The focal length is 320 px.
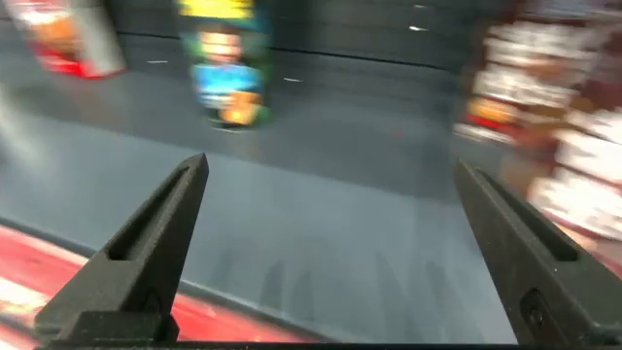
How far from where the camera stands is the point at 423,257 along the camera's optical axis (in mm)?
241

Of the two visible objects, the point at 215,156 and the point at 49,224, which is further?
the point at 215,156

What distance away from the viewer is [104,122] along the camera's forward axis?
0.35 m

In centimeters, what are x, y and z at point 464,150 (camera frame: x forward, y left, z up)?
(33.0, -16.0, 2.7)

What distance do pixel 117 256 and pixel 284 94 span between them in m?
0.35

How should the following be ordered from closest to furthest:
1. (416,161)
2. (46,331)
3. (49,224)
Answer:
(46,331) → (49,224) → (416,161)

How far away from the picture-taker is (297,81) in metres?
0.42

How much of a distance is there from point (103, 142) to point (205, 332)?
233mm

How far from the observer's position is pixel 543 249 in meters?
0.08

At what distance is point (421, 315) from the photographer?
211 mm

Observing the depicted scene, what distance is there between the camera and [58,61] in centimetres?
43.9

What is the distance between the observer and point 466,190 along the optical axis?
11.4 cm

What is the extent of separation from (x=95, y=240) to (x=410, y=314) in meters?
0.24

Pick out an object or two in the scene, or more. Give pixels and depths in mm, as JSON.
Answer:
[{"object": "shelf floor", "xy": [321, 242], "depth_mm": 249}]

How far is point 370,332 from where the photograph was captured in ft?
0.67

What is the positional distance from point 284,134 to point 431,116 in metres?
0.17

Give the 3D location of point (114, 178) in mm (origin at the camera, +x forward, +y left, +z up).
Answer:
(287, 177, -2)

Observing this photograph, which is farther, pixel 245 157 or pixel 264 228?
pixel 245 157
